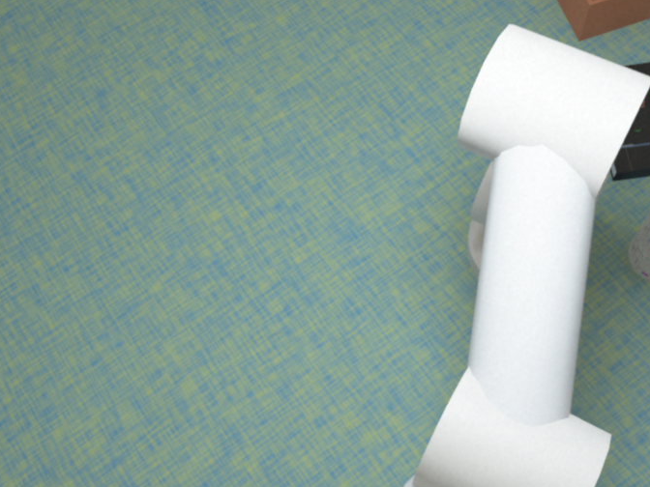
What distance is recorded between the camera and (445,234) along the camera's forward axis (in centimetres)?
102.8

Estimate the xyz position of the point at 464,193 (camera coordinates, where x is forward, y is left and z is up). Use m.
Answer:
(1.045, -0.169, 0.060)

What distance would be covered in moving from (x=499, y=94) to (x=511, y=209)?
0.261 ft

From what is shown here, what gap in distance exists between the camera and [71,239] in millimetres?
1072

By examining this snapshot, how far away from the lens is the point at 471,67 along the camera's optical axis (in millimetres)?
1110

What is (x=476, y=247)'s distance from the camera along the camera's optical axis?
98.1cm

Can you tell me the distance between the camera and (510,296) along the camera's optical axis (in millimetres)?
590

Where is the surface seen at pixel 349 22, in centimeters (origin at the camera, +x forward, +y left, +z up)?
(115.4, -3.3, 29.7)

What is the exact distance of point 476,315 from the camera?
61.8 cm

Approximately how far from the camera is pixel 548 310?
0.58 meters

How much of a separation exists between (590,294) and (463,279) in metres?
0.14

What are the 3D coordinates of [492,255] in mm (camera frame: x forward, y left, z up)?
(606, -118, -8)

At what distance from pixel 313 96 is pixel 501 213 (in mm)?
557

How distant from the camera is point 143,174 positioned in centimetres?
109.7

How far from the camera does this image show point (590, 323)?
0.97m
